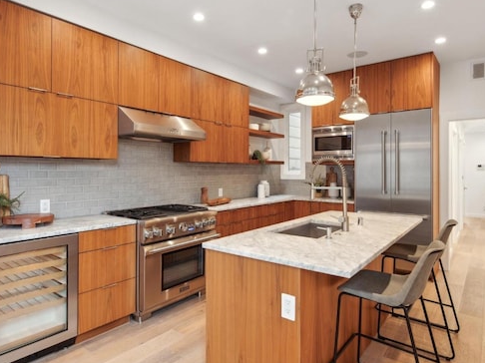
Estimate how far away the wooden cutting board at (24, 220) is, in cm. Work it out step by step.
Edge pixels: (1, 222), (54, 219)
Physical size ≈ 38.8 cm
Apparent size = √((54 - 1)² + (222 - 219)²) = 53 px
Focal length ≈ 340 px
Distance = focal length × physical size / apparent size = 340 × 38.8 / 53 = 248.9 cm
